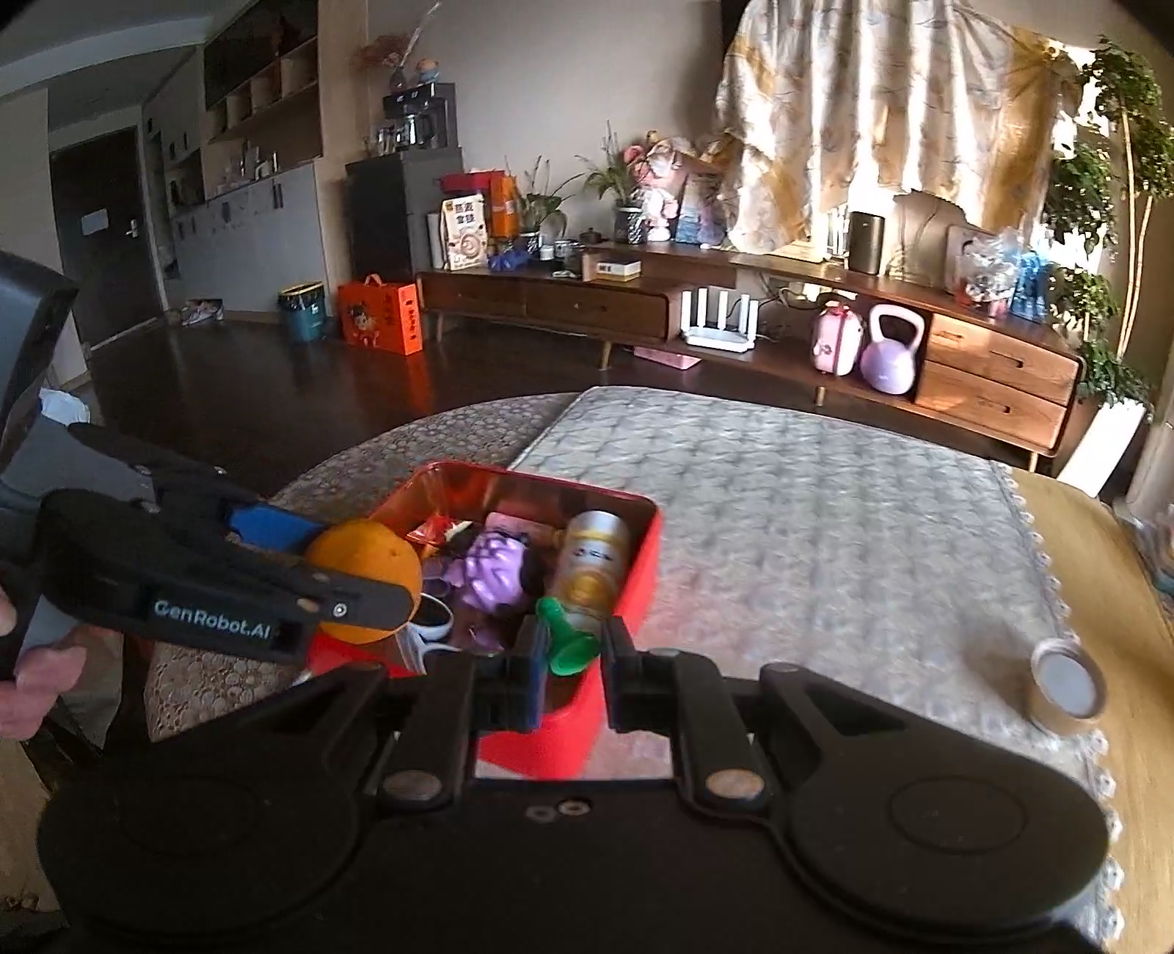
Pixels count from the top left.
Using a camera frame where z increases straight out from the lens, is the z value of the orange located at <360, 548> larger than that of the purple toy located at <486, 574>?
No
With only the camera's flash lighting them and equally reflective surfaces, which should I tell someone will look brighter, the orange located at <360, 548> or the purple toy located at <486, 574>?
The orange
